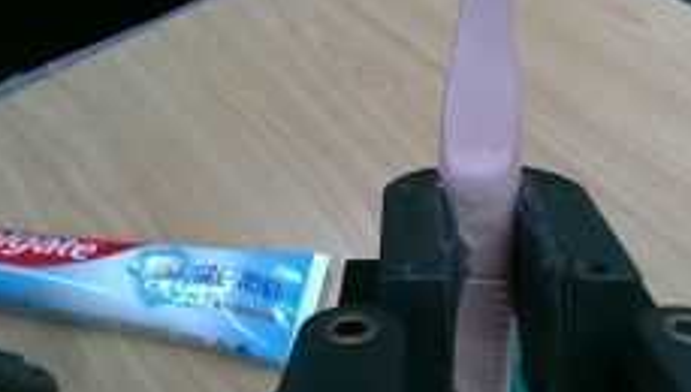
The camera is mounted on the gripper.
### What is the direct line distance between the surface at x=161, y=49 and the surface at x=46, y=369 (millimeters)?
233

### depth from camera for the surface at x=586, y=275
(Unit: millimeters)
73

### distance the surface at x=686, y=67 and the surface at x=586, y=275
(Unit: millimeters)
367

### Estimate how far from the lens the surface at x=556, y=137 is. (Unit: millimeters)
362

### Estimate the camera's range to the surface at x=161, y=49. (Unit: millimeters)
469

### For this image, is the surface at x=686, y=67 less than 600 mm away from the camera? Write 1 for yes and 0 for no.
1

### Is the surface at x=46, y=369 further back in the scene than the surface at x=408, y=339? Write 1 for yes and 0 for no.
1

